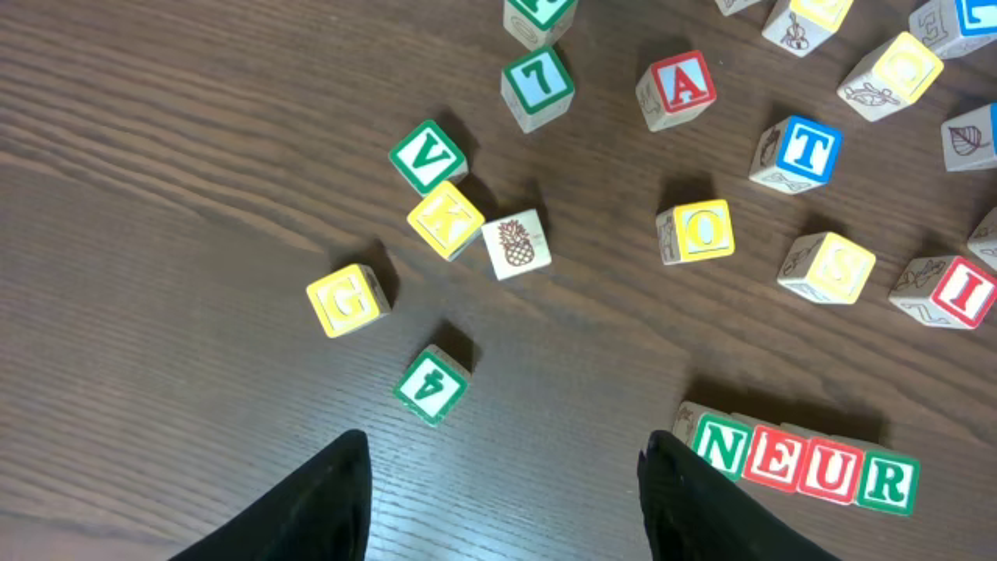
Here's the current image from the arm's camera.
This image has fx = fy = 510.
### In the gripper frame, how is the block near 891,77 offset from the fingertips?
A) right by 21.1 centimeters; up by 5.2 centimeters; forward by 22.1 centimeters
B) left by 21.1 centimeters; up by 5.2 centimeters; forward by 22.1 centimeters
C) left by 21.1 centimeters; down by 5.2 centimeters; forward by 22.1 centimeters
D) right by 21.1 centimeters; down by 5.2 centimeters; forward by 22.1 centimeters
A

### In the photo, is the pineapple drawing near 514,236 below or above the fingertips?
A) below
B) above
B

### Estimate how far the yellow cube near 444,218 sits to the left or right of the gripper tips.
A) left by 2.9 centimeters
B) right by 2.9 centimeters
A

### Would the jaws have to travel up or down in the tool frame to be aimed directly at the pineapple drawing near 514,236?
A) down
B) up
A

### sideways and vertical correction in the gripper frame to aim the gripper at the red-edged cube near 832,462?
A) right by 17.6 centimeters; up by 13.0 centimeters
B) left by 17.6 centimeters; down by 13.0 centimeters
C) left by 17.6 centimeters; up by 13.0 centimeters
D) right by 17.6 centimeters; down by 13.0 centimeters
D

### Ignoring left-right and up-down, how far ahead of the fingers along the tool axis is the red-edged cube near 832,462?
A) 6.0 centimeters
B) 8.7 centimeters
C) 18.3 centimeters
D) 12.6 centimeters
D

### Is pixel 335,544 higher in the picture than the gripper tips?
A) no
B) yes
A

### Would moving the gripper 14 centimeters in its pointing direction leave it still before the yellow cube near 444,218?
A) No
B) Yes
B

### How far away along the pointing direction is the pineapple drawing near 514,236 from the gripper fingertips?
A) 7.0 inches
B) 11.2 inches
A

